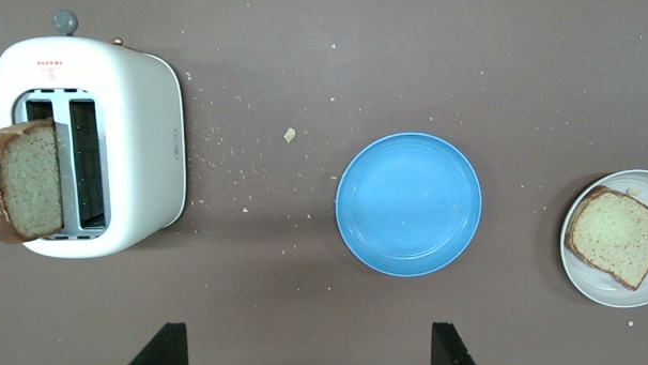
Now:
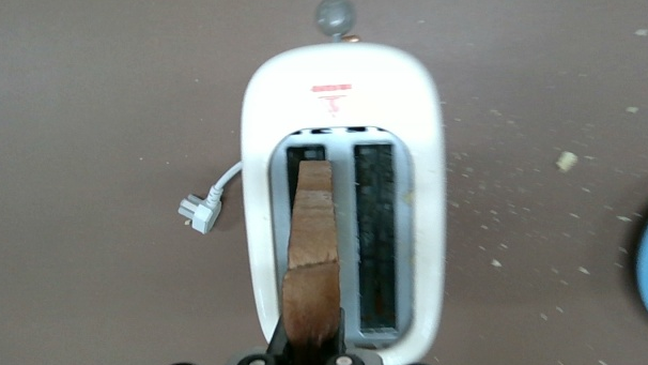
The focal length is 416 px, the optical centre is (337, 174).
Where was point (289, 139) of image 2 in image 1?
[26, 95]
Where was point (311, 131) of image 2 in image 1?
[41, 90]
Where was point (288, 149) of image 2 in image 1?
[27, 102]
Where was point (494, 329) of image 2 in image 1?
[248, 262]
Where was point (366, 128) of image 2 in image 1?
[76, 90]
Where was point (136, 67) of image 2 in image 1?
out of view
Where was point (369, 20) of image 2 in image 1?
[146, 29]
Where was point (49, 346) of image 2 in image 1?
out of view
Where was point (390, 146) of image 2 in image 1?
[93, 102]
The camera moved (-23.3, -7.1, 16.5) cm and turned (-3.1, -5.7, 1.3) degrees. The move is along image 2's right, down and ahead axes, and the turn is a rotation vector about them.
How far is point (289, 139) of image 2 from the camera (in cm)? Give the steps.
Same point in image 1: (26, 95)
Lens distortion: small
Without the rotation = (26, 95) rotated by (3.1, 5.7, -1.3) degrees = (82, 84)
Shift in x = 82 − 289 = -207 px
Pixels from centre = 82 − 337 = -255 px
Depth = (focal length × move right − pixels from centre × move ahead) / shift = (416 × (-23.3) − (-255) × 16.5) / (-207) = (-9692.8 − (-4207.5)) / (-207) = -5485.3 / (-207) = 26.5 cm
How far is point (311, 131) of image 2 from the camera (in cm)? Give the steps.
Same point in image 1: (41, 90)
Lens distortion: small
Without the rotation = (41, 90) rotated by (3.1, 5.7, -1.3) degrees = (95, 78)
Shift in x = 95 − 311 = -216 px
Pixels from centre = 95 − 337 = -242 px
Depth = (focal length × move right − pixels from centre × move ahead) / shift = (416 × (-23.3) − (-242) × 16.5) / (-216) = (-9692.8 − (-3993)) / (-216) = -5699.8 / (-216) = 26.4 cm
